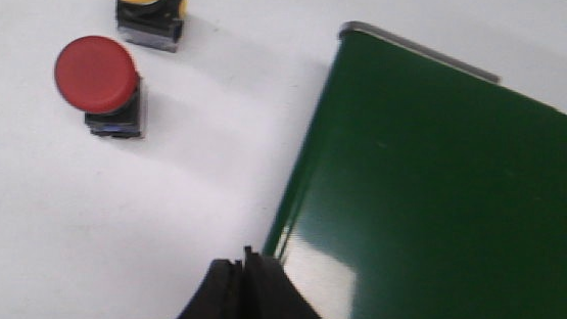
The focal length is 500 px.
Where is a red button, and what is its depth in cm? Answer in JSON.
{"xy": [95, 76], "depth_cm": 23.8}
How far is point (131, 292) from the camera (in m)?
0.30
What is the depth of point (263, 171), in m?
0.31
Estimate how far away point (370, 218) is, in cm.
24.2
